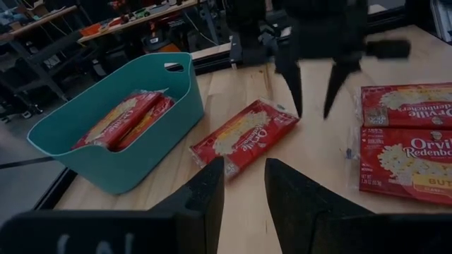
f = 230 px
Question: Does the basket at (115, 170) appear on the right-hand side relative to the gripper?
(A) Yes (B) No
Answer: B

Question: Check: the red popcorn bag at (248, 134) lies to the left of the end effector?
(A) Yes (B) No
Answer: B

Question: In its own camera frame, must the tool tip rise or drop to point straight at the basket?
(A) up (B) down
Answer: B

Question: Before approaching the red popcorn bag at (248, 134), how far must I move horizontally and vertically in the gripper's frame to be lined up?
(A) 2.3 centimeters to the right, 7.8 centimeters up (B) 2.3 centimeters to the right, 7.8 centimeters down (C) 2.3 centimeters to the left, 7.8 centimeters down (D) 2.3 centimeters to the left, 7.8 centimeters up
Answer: B

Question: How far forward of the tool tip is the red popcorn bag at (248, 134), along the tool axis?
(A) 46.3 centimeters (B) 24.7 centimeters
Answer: B

